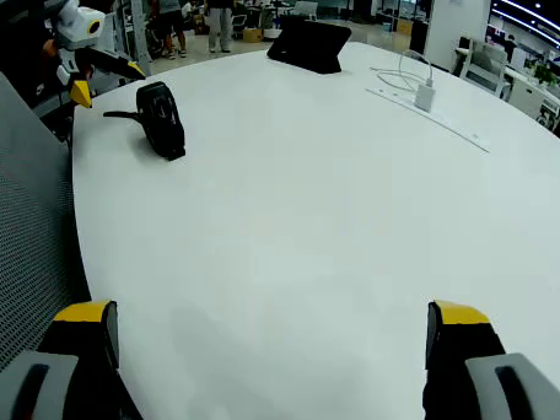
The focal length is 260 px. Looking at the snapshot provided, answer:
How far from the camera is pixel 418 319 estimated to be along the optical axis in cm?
17.9

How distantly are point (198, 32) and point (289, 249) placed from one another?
5631 millimetres

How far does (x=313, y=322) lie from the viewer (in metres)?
0.181

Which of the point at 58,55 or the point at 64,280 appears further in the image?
the point at 58,55

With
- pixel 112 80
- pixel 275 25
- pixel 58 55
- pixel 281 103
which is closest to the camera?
pixel 58 55

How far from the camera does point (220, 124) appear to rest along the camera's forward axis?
1.241 ft

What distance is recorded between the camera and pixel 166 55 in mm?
3474

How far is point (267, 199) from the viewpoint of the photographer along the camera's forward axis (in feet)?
0.881

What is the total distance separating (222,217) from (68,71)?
32.1 cm

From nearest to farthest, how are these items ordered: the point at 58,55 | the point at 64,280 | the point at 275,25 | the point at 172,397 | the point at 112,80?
the point at 172,397
the point at 64,280
the point at 58,55
the point at 112,80
the point at 275,25

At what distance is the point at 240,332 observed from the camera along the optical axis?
0.569 ft

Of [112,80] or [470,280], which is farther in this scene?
[112,80]

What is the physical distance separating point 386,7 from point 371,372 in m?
7.098

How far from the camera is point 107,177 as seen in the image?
284mm

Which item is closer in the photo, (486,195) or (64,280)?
(64,280)

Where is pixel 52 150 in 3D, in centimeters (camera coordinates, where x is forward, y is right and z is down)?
(28.1, -35.2, -8.2)

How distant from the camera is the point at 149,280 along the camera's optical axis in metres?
0.195

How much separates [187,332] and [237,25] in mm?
5452

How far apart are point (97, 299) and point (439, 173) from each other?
42.1cm

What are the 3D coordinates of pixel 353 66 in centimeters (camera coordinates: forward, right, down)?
(65.2, 21.9, -40.7)

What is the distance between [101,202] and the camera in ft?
0.833

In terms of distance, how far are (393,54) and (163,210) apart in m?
1.089

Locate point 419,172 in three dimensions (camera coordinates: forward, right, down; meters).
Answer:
(0.311, 0.187, -0.046)
